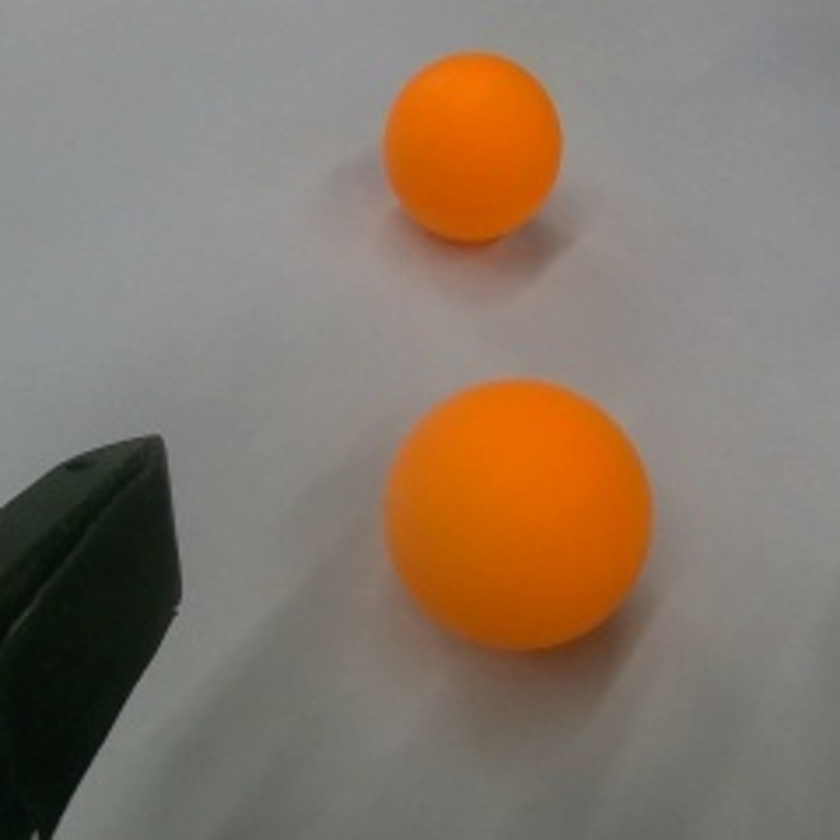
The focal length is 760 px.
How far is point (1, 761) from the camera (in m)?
0.061
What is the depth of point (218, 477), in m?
0.141
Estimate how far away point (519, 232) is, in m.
0.188
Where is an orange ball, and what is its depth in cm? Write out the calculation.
Pixel: (516, 491)
Edge pixels: (518, 383), (518, 649)
Apparent size = 649 - 383 = 266 px
Real size ≈ 3.8 cm
Depth = focal length × real size / apparent size = 760 × 3.8 / 266 = 10.9 cm
